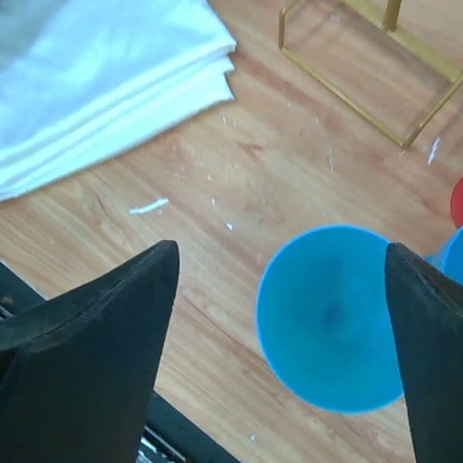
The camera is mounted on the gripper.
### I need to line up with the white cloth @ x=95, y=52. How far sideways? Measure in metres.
Left by 0.178 m.

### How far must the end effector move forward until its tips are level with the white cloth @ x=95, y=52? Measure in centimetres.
28.8 cm.

